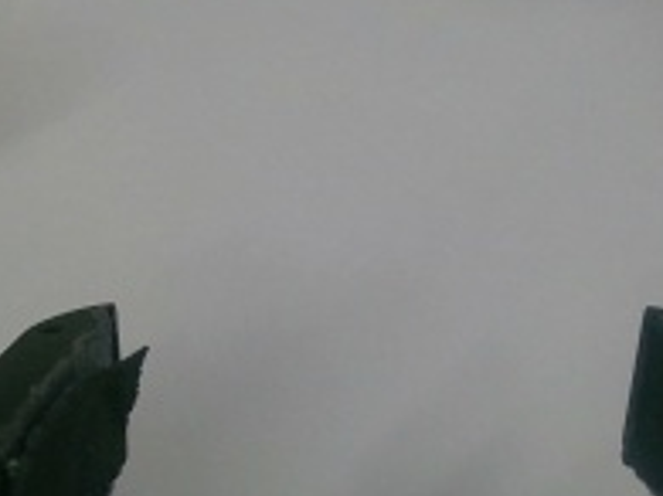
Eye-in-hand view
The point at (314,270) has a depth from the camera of 202 millimeters.
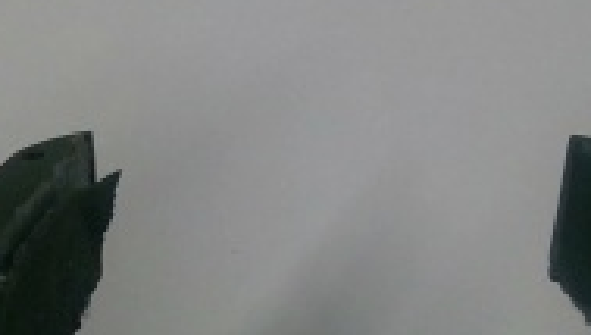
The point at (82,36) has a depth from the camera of 199 millimeters.
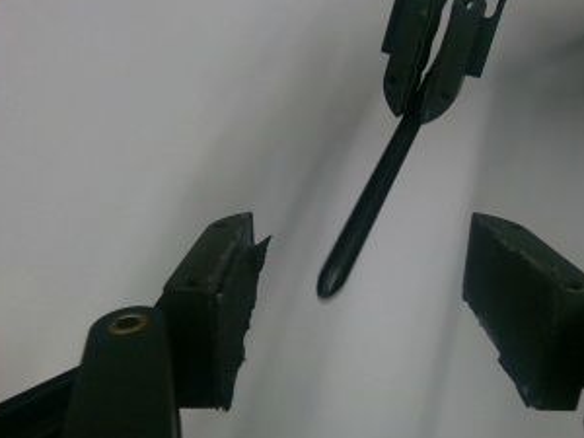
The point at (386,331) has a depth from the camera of 231 millimeters.
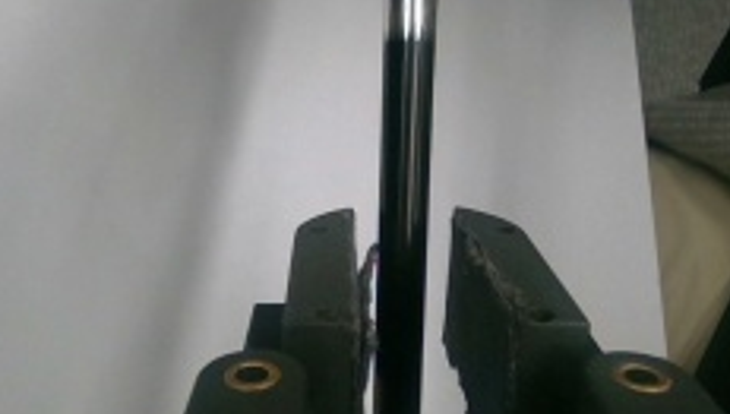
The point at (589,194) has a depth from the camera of 233 millimeters.
